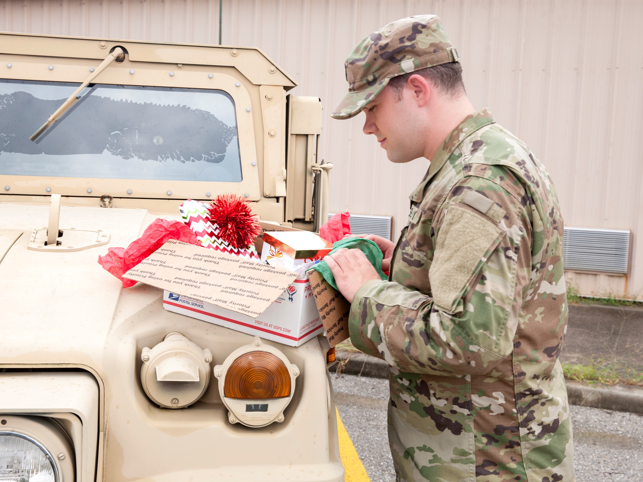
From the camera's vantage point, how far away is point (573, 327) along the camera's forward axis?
518 centimetres

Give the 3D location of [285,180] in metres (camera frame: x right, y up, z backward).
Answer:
(-0.16, 0.27, -2.64)

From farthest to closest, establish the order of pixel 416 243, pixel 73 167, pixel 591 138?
pixel 591 138, pixel 73 167, pixel 416 243

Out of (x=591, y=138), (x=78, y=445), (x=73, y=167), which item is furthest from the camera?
(x=591, y=138)

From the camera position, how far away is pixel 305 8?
6232 millimetres

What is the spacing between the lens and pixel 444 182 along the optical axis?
1.31 metres

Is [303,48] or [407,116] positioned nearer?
[407,116]

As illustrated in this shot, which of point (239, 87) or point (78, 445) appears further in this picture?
point (239, 87)

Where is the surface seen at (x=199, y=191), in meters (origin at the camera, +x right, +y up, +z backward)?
(-0.51, 0.20, -2.43)

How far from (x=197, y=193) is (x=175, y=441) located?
1347 millimetres

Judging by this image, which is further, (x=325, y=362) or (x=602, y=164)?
(x=602, y=164)

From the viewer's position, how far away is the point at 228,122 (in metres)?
2.53

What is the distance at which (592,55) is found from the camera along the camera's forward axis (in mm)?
5867

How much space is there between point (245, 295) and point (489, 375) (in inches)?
22.9

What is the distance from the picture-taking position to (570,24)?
5847 mm

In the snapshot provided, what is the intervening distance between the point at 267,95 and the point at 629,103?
4695mm

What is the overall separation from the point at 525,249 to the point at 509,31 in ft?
17.6

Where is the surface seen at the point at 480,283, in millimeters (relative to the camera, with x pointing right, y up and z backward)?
(314, -84, -1173)

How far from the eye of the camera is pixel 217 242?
62.9 inches

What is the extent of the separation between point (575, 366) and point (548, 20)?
11.6 feet

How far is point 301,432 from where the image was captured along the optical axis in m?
1.32

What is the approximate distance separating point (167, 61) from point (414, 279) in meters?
1.66

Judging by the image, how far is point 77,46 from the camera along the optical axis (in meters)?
2.45
